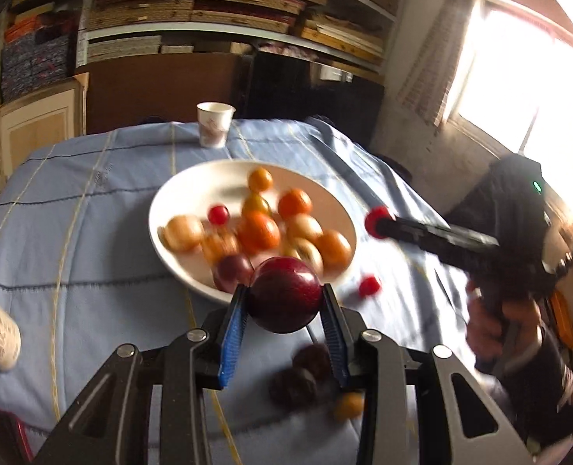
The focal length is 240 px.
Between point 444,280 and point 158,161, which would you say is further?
point 158,161

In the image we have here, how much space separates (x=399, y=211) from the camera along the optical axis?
0.439 m

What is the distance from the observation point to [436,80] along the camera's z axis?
1.018m

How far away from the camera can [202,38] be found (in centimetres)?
89.9

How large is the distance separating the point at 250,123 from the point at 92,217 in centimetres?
44.3

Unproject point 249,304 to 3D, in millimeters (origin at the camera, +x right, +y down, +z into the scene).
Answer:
(-18, 35, 111)

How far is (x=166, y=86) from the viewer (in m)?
0.909

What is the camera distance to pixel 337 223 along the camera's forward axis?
32.4 cm

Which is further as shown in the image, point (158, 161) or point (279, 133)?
point (279, 133)

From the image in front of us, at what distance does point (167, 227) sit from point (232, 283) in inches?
3.76

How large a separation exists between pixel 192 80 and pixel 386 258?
3.879ft

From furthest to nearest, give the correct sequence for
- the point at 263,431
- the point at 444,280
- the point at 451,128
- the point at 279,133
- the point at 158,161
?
1. the point at 451,128
2. the point at 279,133
3. the point at 158,161
4. the point at 444,280
5. the point at 263,431

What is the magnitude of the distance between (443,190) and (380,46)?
1.085 meters

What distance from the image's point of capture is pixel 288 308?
10.5 centimetres

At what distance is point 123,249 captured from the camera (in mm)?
230

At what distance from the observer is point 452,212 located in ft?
3.605

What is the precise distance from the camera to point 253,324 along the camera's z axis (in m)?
0.215

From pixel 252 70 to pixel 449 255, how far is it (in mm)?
1221

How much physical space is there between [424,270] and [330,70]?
1294 mm

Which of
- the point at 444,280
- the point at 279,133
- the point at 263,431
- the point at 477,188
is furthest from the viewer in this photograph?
the point at 477,188

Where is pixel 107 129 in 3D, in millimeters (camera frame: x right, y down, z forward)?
(-892, -516, 865)

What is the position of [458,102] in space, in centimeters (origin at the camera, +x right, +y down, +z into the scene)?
(112.4, -84.3, 108.9)

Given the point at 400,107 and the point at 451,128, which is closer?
the point at 451,128
